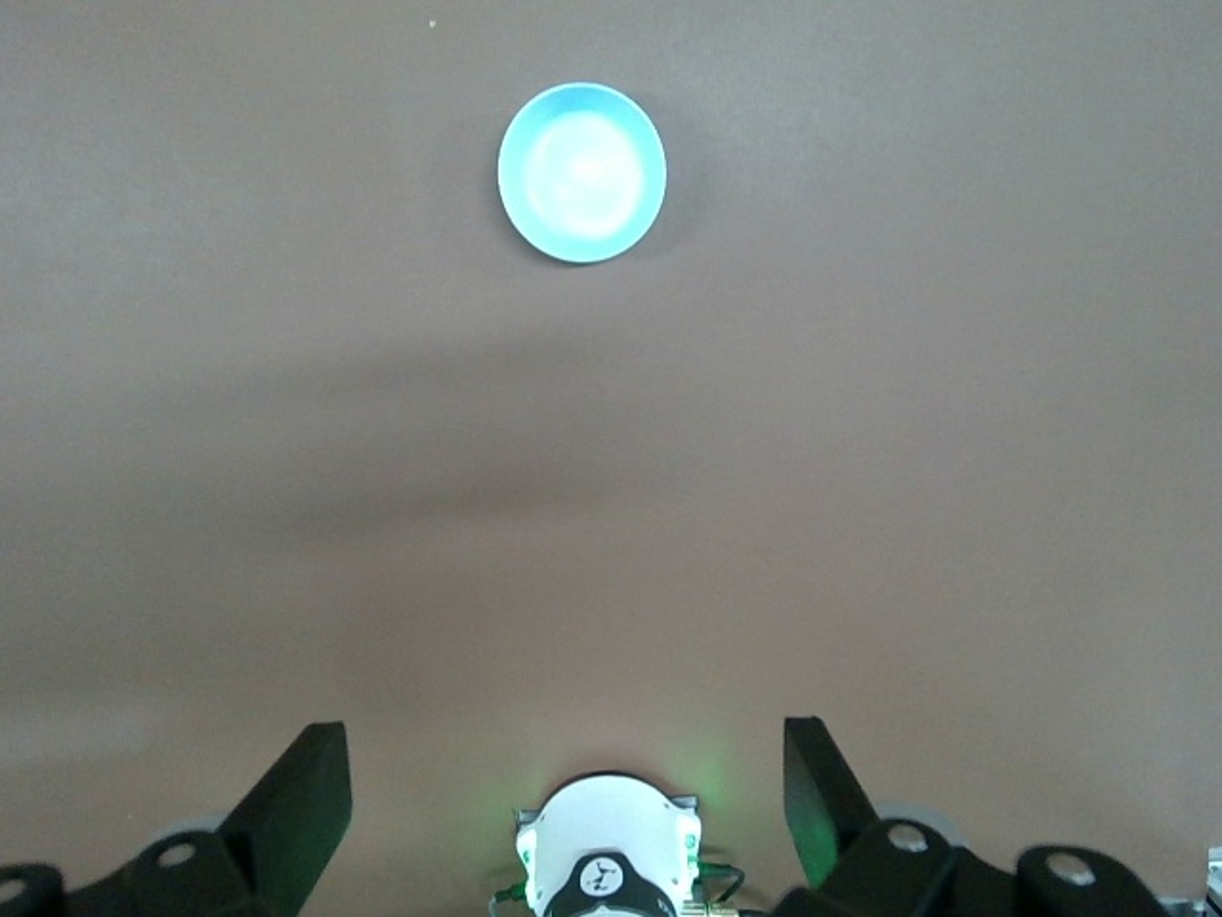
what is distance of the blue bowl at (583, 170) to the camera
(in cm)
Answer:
55.5
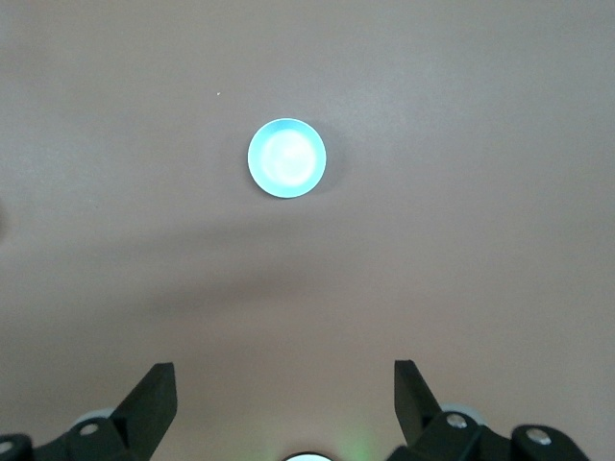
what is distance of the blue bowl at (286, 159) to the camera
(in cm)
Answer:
60.4
